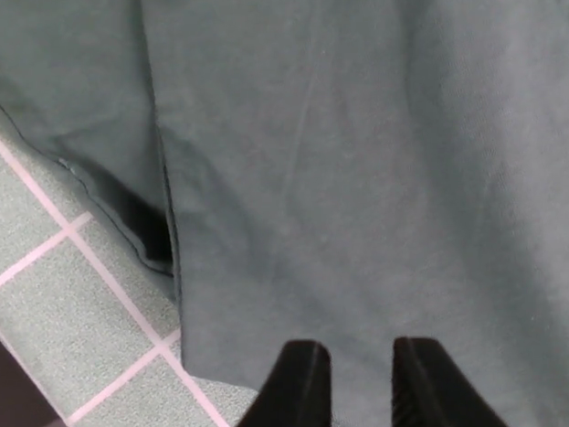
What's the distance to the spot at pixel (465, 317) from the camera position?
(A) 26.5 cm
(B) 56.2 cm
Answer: A
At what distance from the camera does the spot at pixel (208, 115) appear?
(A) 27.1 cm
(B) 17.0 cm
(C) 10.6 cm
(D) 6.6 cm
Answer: A
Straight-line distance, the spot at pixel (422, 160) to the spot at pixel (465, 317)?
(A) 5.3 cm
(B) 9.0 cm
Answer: A
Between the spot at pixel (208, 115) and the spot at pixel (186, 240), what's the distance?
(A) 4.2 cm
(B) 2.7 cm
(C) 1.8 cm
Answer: A
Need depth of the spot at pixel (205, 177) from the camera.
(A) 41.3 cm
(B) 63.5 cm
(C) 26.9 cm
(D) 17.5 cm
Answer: C
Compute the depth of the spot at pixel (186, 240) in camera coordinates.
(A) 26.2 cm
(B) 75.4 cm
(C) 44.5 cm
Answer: A
